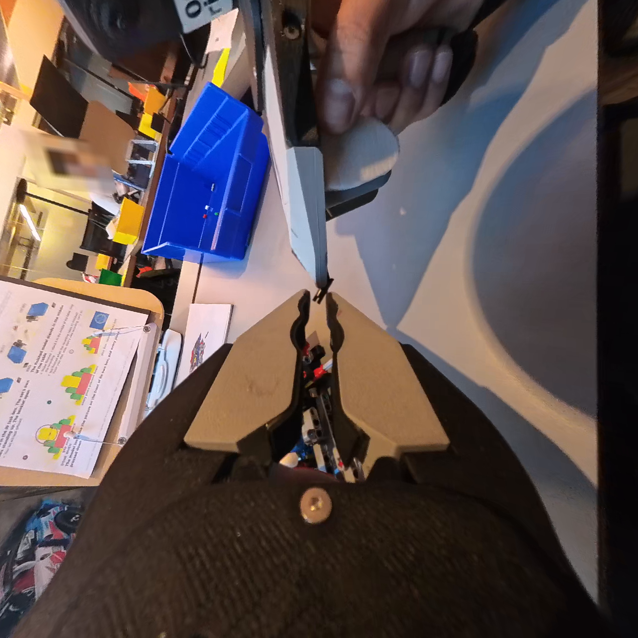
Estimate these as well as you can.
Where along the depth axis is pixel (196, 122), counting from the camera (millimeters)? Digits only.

417

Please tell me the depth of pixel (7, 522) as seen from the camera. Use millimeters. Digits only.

419

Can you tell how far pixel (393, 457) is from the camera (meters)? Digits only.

0.062

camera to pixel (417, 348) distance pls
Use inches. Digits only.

6.7

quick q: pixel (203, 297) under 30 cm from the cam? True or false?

false

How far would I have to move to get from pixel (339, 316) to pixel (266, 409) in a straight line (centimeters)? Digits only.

5.1

